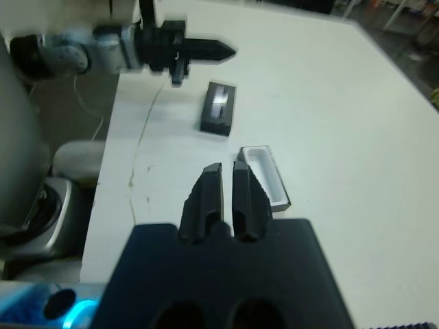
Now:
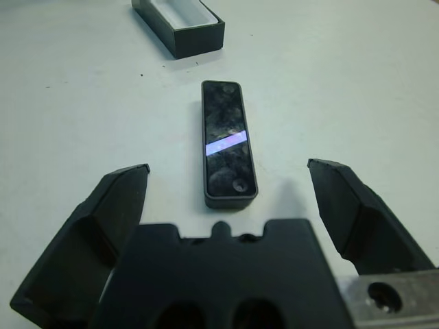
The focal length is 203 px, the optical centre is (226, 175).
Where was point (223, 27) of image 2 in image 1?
[288, 205]
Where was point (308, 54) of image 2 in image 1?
[341, 232]
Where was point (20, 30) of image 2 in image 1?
[170, 164]
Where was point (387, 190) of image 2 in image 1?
out of view
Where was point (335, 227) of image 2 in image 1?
out of view
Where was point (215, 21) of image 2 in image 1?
[285, 201]
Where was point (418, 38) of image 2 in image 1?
out of view
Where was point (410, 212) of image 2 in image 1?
out of view
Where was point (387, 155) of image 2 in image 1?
out of view
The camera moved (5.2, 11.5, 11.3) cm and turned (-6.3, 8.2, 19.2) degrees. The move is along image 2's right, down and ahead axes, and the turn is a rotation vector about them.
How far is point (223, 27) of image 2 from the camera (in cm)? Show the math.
Match in image 1: (288, 205)
Lens distortion: small
With the camera's turn undone = (288, 205) rotated by (6.3, -8.2, -19.2) degrees = (260, 166)
Parallax in y = 166 - 27 = 139 px
Pixels from centre = 166 - 175 = -9 px
Depth = (focal length * move down - pixels from centre * move ahead) / parallax = (203 * 11.5 - (-9) * 11.3) / 139 = (2334.5 - (-101.7)) / 139 = 2436.2 / 139 = 17.5 cm
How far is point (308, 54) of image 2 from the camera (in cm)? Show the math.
Match in image 1: (341, 232)
Lens distortion: small
With the camera's turn undone = (341, 232) rotated by (6.3, -8.2, -19.2) degrees = (312, 173)
Parallax in y = 173 - 54 = 119 px
Pixels from centre = 173 - 175 = -2 px
Depth = (focal length * move down - pixels from centre * move ahead) / parallax = (203 * 11.5 - (-2) * 11.3) / 119 = (2334.5 - (-22.6)) / 119 = 2357.1 / 119 = 19.8 cm
